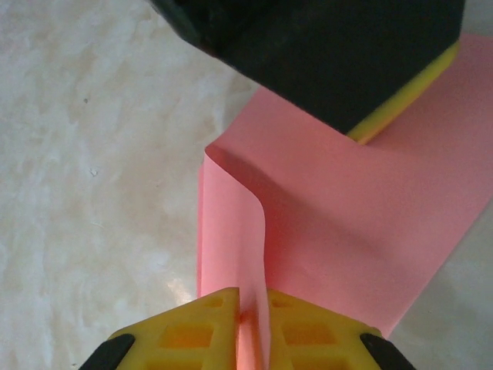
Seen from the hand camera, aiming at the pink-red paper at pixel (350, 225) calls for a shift up.
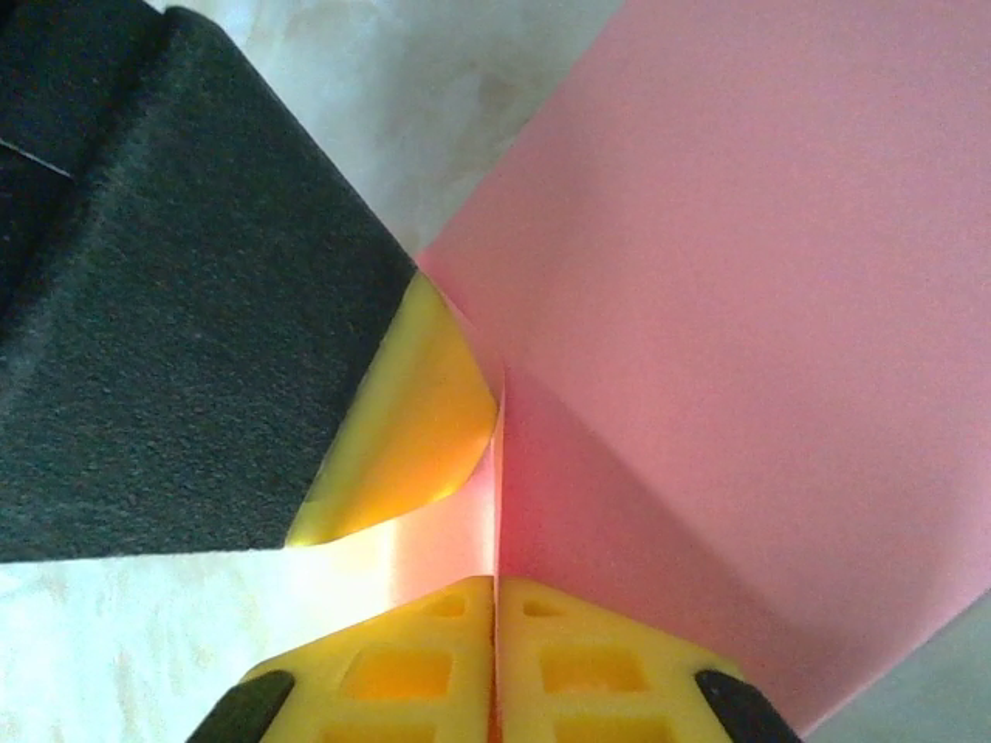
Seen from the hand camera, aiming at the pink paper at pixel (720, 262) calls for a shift up.
